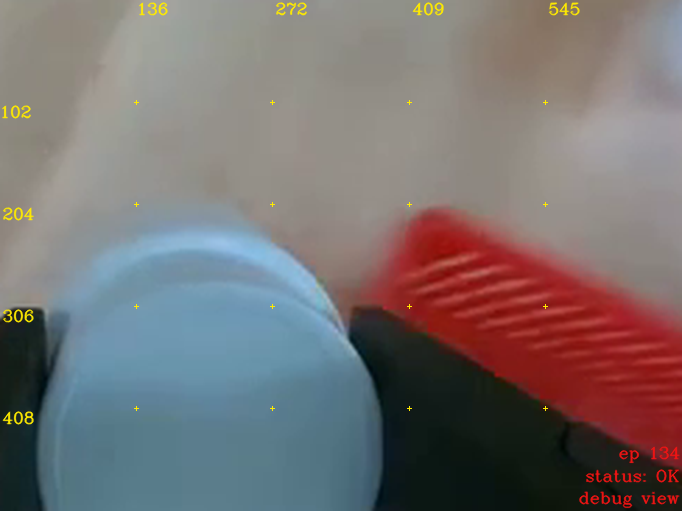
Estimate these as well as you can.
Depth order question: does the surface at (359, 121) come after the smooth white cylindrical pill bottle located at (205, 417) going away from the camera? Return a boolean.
True
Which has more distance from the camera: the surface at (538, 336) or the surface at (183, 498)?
The surface at (538, 336)
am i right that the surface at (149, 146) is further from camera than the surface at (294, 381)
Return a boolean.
True
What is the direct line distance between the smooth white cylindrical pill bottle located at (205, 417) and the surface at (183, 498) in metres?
~0.009 meters
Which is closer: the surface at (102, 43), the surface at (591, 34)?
The surface at (102, 43)
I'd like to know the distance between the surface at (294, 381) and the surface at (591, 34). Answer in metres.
~0.223 meters
